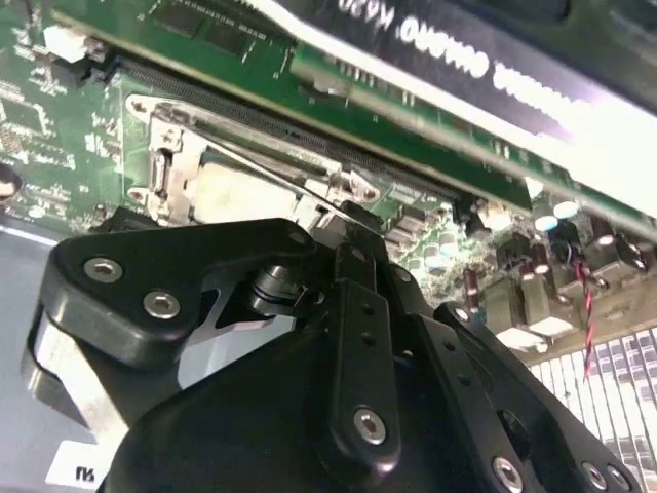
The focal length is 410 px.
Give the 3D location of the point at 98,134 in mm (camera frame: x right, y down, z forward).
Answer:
(-94, -45, 165)

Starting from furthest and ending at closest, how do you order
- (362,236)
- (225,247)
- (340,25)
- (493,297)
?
(493,297) > (362,236) > (225,247) > (340,25)

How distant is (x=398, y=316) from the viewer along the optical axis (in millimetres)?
107

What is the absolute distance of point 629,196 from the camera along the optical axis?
0.06 meters

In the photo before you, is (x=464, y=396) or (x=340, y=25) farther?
(x=464, y=396)

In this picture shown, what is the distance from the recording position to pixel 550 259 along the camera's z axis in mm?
187

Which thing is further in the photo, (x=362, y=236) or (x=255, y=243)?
(x=362, y=236)

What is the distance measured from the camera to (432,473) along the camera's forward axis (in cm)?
6.8

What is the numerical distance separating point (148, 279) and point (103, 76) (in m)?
0.08

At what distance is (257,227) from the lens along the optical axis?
0.11 meters

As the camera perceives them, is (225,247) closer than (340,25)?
No

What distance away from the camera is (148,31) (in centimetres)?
9.7

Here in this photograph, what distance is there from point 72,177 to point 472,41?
0.651 feet

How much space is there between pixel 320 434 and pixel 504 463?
31 millimetres

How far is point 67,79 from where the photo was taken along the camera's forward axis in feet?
0.39

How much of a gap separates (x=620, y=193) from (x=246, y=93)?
0.265ft

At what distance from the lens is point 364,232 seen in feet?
0.46

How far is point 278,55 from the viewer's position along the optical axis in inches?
4.39

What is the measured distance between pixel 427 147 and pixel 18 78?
148 millimetres

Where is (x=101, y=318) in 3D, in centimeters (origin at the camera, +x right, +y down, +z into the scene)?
(-3.7, 1.2, 6.7)

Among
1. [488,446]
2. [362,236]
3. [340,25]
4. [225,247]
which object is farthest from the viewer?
[362,236]

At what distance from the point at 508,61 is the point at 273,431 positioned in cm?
6.2

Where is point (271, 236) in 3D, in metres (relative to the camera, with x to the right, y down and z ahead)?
(-0.015, -0.002, 0.109)
